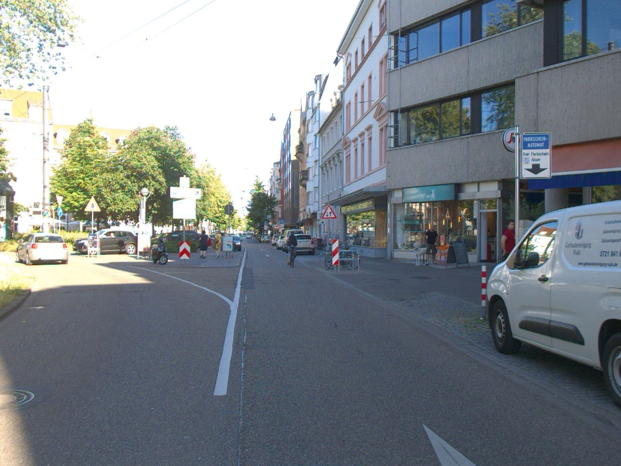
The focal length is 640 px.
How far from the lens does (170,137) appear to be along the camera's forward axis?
60.6 meters

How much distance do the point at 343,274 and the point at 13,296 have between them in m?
12.9

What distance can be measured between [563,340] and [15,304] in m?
10.8

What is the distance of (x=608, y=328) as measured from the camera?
6.02 metres

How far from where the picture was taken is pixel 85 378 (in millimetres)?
6712

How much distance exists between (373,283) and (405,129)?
16.4 meters

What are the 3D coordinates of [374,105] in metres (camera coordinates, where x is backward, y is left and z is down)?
(-39.14, -3.90, -7.44)

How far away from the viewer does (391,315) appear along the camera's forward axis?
11.9 metres

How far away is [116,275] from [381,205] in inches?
805

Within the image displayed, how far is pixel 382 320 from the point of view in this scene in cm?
1125

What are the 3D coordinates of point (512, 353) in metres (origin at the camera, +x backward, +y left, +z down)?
(-8.25, -2.59, 1.47)

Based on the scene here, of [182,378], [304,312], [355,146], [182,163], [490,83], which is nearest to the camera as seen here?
[182,378]

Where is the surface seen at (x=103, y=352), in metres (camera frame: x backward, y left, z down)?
(-8.09, 2.62, 1.44)

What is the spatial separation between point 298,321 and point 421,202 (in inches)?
948

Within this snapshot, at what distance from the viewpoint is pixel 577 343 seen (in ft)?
21.6

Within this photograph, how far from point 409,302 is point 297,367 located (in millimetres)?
7304

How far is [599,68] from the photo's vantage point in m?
15.8

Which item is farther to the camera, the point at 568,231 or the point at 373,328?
the point at 373,328

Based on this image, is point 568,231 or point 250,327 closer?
point 568,231

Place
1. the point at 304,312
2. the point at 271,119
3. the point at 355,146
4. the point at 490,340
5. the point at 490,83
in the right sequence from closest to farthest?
the point at 490,340
the point at 304,312
the point at 490,83
the point at 271,119
the point at 355,146

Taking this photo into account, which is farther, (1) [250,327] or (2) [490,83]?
(2) [490,83]

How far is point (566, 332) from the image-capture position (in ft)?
21.8

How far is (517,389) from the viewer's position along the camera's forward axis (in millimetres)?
6369
